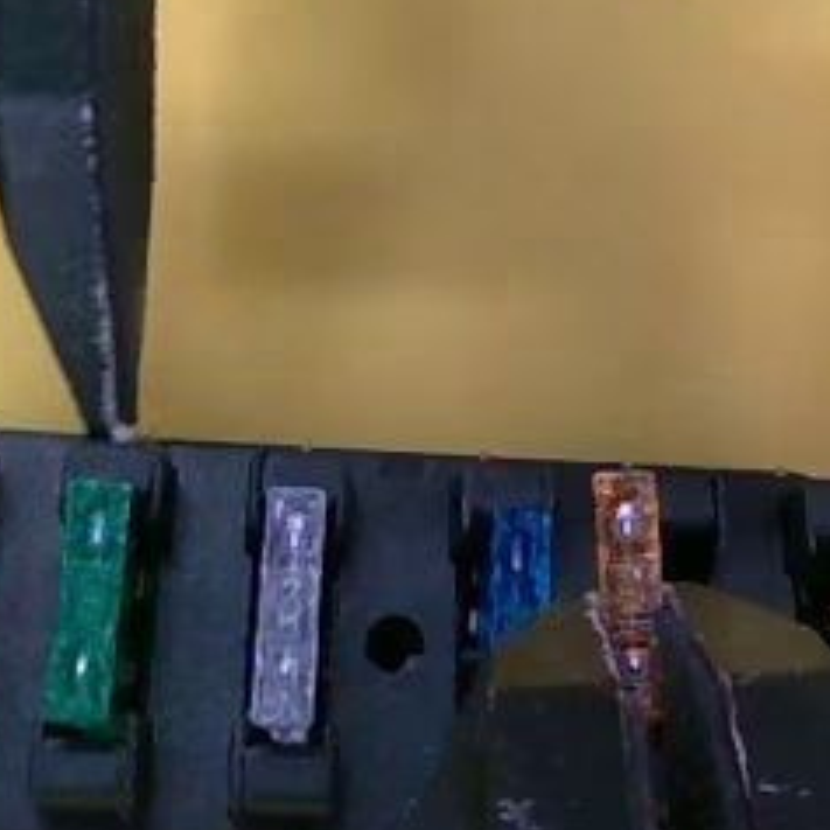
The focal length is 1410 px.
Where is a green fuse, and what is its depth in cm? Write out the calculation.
Pixel: (92, 656)
Edges: (81, 733), (104, 482)
Size in pixels = √((104 − 81)² + (733 − 482)²) = 252 px
Actual size ≈ 2.2 cm
Distance from the camera = focal length × actual size / size in pixels = 1410 × 2.2 / 252 = 12.3 cm
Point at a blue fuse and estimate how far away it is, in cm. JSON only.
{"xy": [520, 572], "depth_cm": 12.3}
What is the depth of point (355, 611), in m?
0.124
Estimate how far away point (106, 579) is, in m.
0.118
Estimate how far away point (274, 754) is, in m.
0.117
